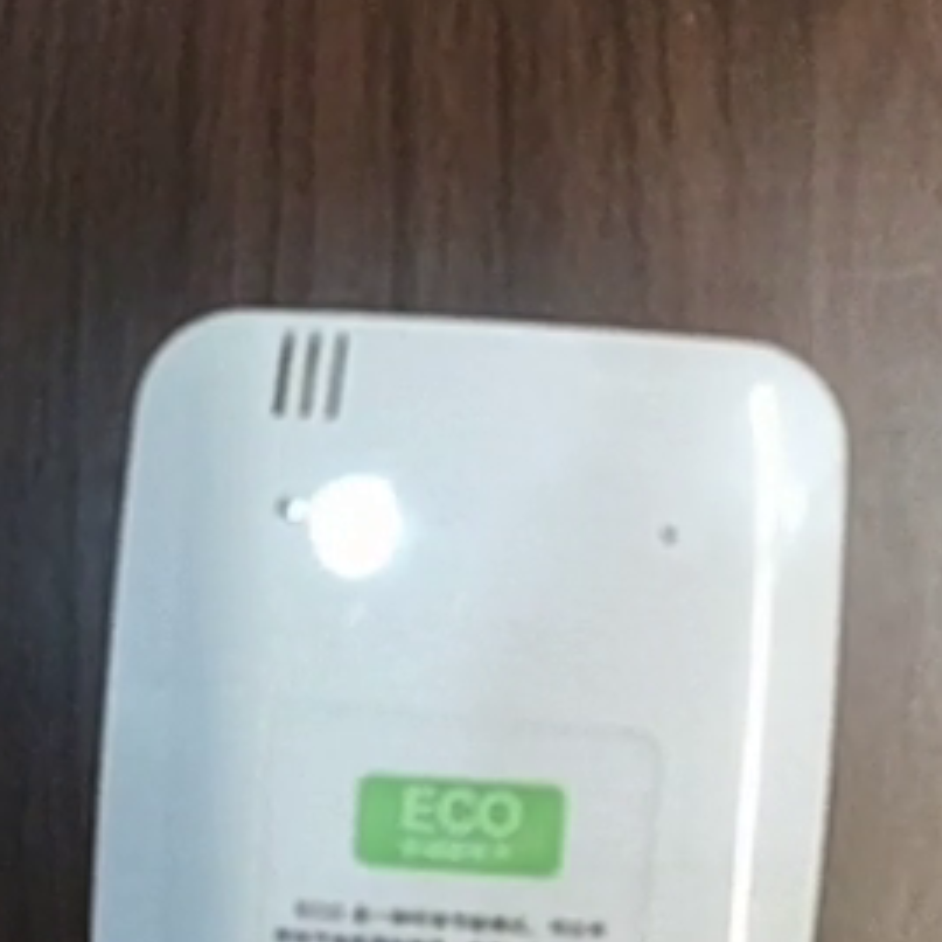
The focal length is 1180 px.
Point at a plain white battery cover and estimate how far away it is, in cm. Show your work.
Pixel: (467, 786)
Edges: (100, 835), (816, 882)
Apparent size = sqrt((816 - 100)^2 + (882 - 835)^2) = 718 px
Physical size: about 5.3 cm
Depth = focal length * physical size / apparent size = 1180 * 5.3 / 718 = 8.7 cm
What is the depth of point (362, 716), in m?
0.08
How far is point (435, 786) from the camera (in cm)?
8.2
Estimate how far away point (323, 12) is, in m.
0.11
